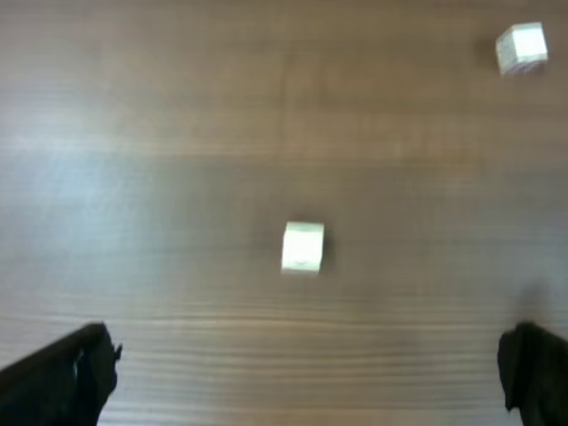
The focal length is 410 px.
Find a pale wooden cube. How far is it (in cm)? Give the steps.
Pixel: (520, 43)
Edge pixels: (517, 26), (526, 72)
Apparent size = √((526 - 517)² + (72 - 26)²) = 47 px
Real size ≈ 4.4 cm
Distance = focal length · real size / apparent size = 410 · 4.4 / 47 = 38.4 cm
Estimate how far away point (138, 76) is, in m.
0.363
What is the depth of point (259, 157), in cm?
36.4
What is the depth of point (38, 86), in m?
0.353
